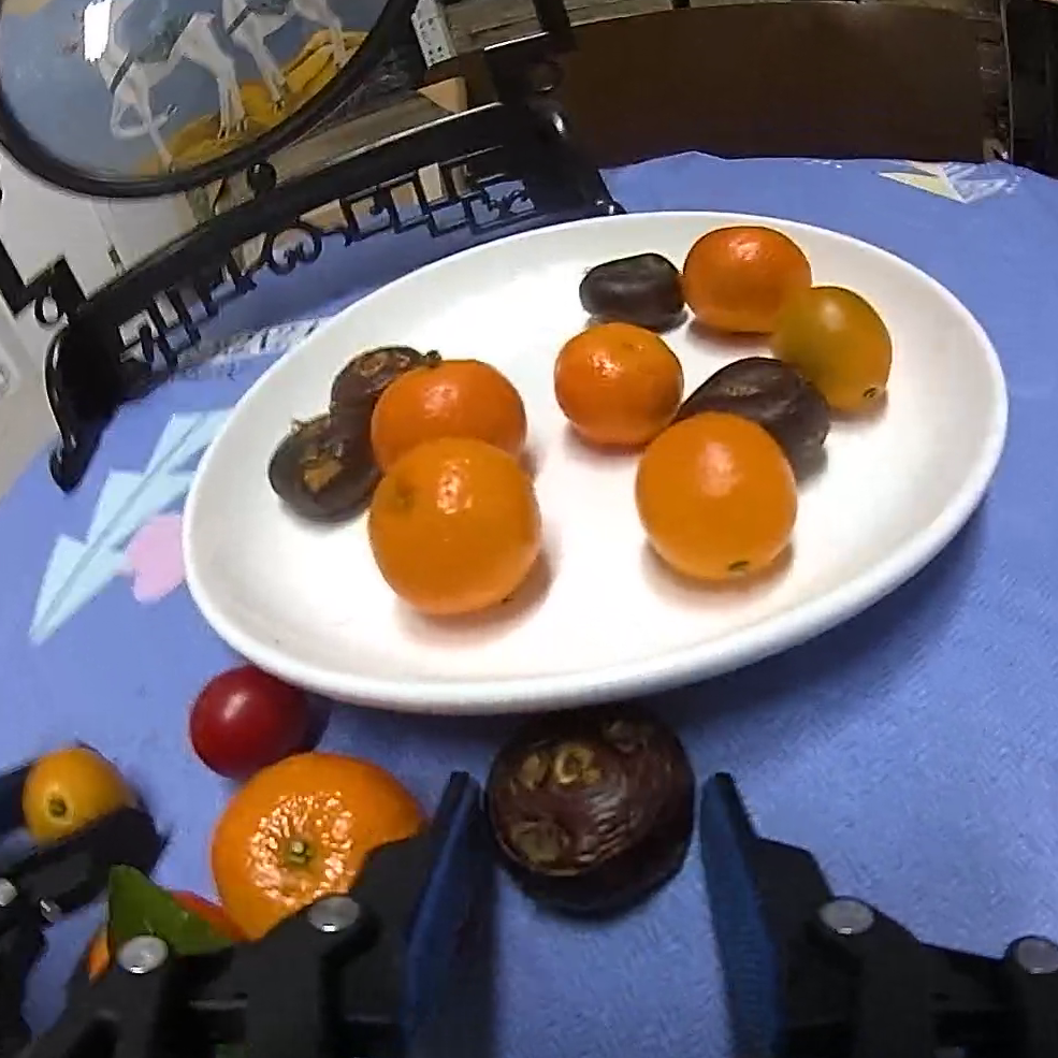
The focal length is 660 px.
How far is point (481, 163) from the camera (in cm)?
32.9
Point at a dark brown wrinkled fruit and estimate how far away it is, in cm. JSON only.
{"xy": [590, 796], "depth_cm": 10.9}
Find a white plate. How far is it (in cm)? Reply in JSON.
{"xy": [298, 593], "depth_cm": 17.6}
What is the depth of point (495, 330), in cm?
26.2
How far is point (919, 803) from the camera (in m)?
0.116
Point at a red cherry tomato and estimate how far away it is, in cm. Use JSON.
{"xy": [250, 719], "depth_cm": 13.8}
